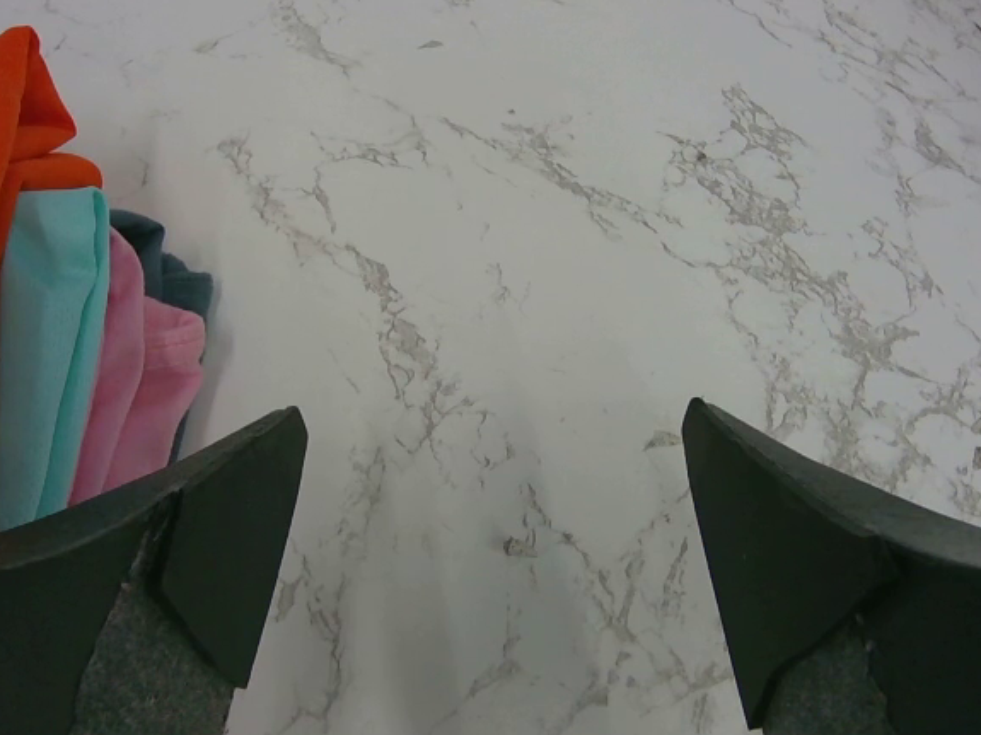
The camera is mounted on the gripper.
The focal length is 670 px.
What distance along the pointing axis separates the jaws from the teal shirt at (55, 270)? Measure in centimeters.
Roughly 4.4 centimeters
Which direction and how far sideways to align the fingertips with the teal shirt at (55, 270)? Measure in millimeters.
115 millimeters to the left
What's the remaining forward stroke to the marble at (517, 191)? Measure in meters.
Roughly 0.150 meters
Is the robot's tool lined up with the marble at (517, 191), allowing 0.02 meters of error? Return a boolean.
False
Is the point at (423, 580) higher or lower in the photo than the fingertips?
Lower
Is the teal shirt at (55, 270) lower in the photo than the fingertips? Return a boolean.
False
